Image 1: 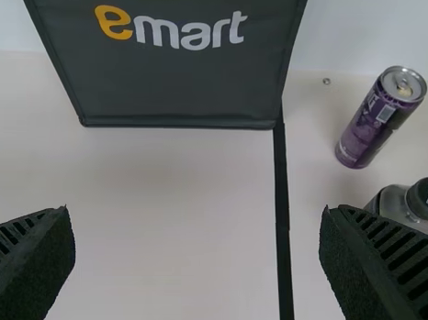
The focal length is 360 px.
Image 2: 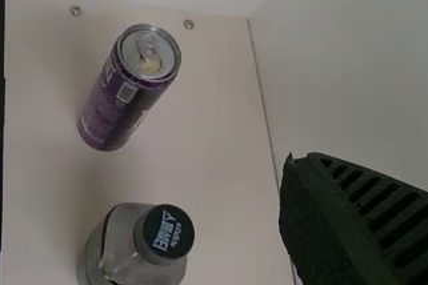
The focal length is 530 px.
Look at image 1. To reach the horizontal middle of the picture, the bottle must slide left.
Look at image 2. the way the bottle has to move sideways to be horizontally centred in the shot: right.
